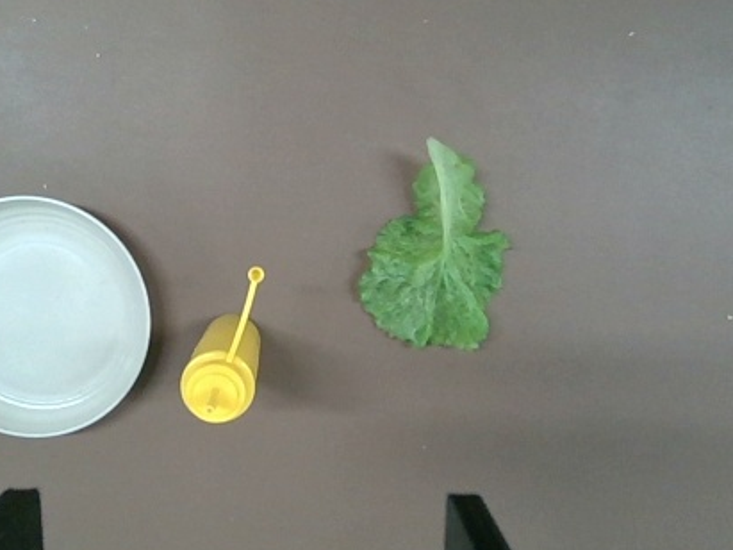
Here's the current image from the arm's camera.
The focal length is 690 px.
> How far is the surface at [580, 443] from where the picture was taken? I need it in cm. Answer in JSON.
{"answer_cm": 61.6}
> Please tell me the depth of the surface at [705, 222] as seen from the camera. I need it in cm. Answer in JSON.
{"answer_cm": 60.1}
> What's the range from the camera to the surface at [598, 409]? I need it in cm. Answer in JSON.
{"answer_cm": 61.4}
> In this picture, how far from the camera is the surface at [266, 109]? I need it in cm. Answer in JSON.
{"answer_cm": 55.4}
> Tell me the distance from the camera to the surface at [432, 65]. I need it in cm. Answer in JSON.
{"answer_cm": 56.2}
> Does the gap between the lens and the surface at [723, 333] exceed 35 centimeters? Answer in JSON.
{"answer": true}
